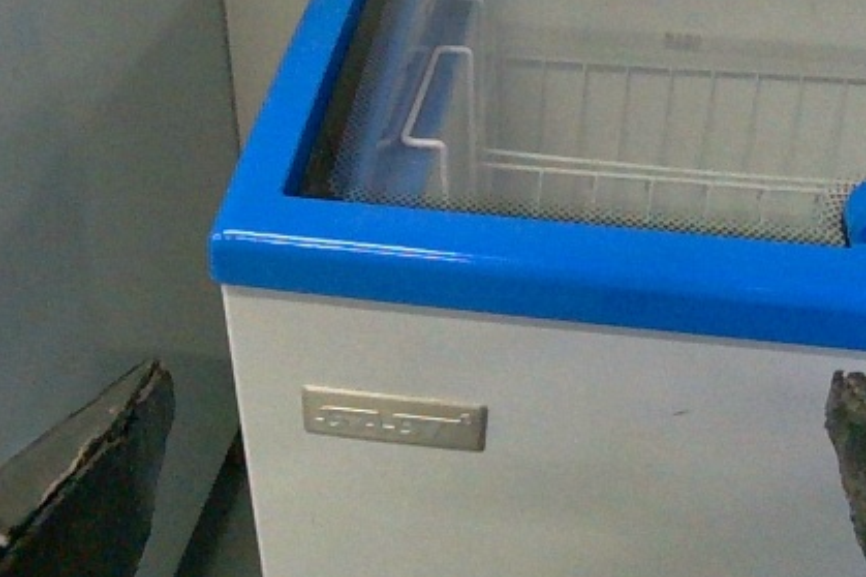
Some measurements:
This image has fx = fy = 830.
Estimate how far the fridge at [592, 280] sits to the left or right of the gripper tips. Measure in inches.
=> right: 1.8
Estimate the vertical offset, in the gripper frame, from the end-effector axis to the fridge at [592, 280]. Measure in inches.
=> down: 3.2
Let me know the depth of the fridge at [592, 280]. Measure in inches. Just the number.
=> 10.5
